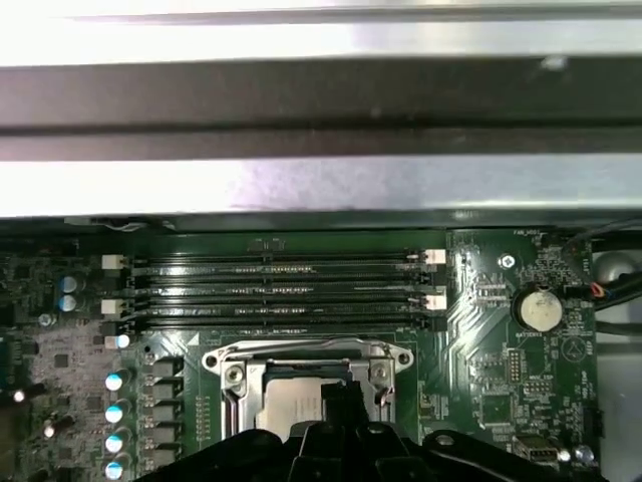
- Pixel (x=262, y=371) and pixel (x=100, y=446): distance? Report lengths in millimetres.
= 89
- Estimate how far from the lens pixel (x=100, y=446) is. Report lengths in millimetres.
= 193
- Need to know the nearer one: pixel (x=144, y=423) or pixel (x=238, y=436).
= pixel (x=238, y=436)
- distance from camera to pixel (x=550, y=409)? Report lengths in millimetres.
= 194
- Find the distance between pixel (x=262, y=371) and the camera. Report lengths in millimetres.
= 188
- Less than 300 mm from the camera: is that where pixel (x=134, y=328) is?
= Yep.
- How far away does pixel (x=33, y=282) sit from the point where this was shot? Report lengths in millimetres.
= 197
